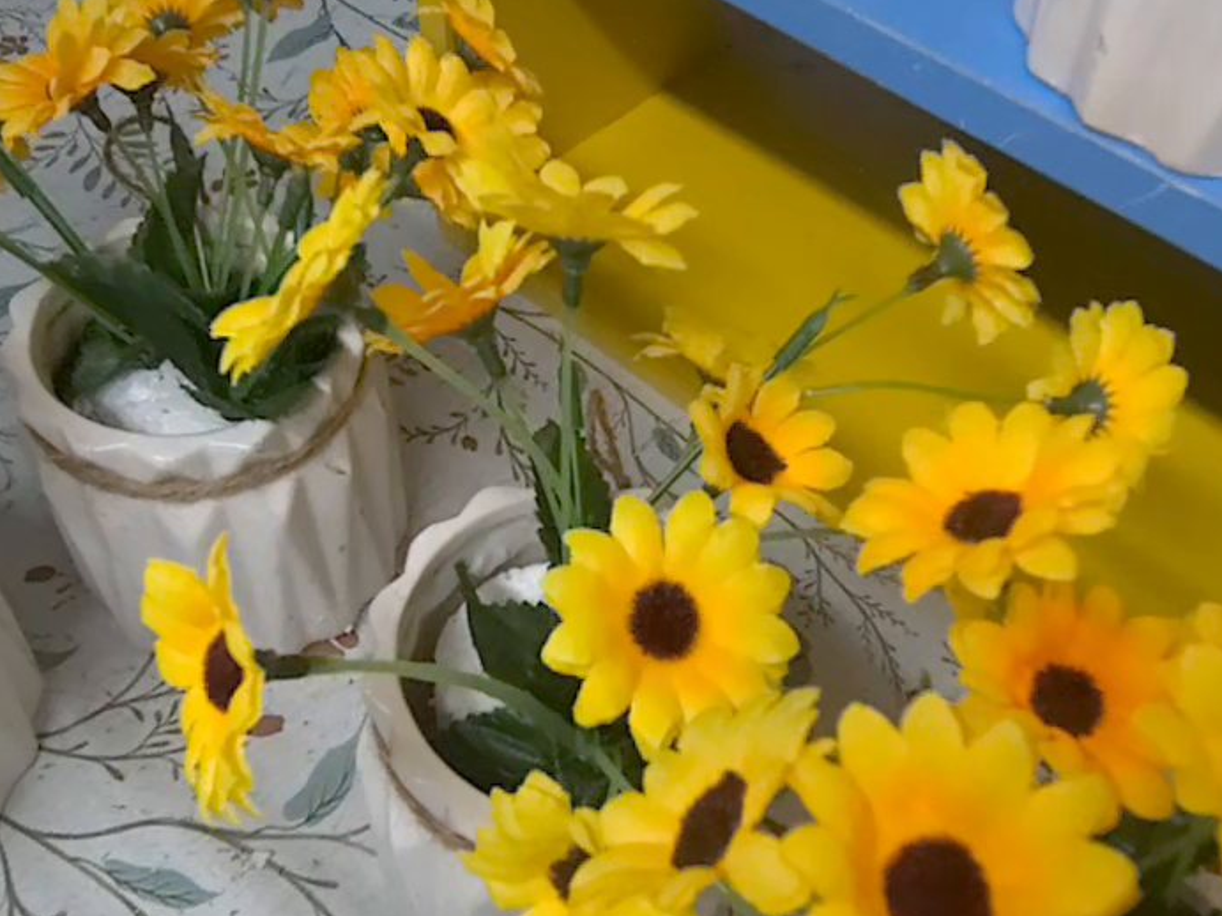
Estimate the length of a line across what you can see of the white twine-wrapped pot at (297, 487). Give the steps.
True size ~ 9.0 cm
Edge pixels: (36, 457), (406, 516)
Apparent size = sqrt((406 - 36)**2 + (516 - 457)**2) = 375 px
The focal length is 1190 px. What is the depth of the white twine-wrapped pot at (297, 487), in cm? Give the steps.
Depth = focal length * true size / apparent size = 1190 * 9.0 / 375 = 28.6 cm
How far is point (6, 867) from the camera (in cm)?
28.9
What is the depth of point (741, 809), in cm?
14.1
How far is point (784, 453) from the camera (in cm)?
21.8
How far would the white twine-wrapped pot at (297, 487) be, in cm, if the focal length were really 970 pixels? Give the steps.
Depth = focal length * true size / apparent size = 970 * 9.0 / 375 = 23.3 cm
